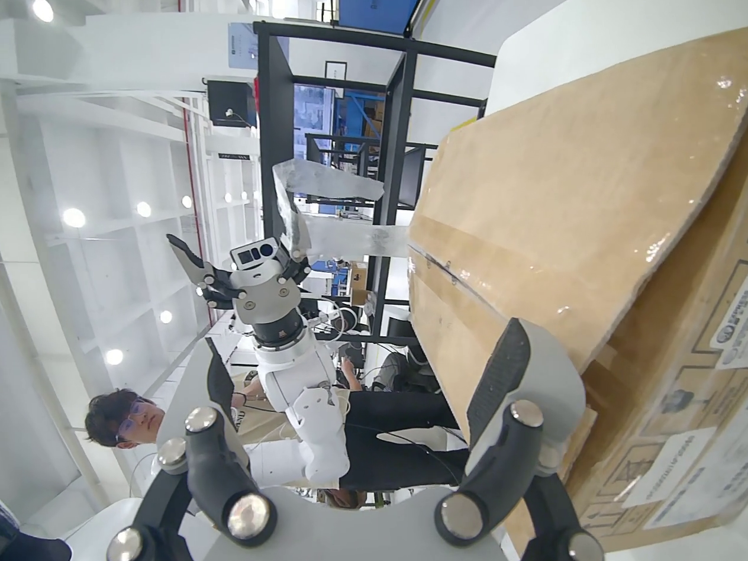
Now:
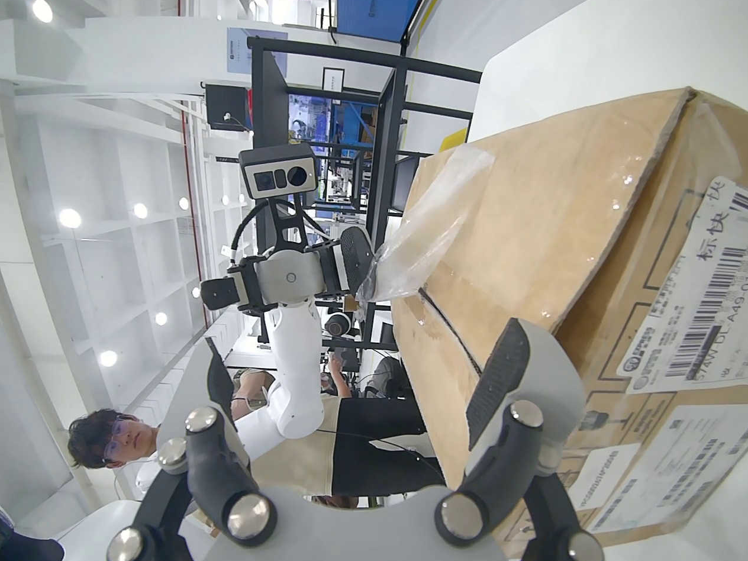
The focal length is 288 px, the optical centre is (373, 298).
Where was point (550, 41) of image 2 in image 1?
[574, 15]
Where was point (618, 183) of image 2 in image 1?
[719, 116]
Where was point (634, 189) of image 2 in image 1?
[741, 121]
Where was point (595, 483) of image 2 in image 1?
[665, 473]
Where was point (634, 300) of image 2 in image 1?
[738, 256]
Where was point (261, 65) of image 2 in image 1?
[267, 51]
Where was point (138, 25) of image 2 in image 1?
[138, 22]
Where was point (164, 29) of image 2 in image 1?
[164, 26]
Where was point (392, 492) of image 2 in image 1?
[402, 486]
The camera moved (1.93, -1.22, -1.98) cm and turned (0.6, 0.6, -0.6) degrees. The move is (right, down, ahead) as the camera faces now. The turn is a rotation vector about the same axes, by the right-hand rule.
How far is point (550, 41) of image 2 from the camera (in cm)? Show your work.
In image 1: (574, 15)
Lens distortion: too large to triangulate
Depth by eye: about 34.6 cm
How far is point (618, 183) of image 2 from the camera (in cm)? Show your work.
In image 1: (719, 116)
Lens distortion: too large to triangulate
Depth by eye: about 9.3 cm
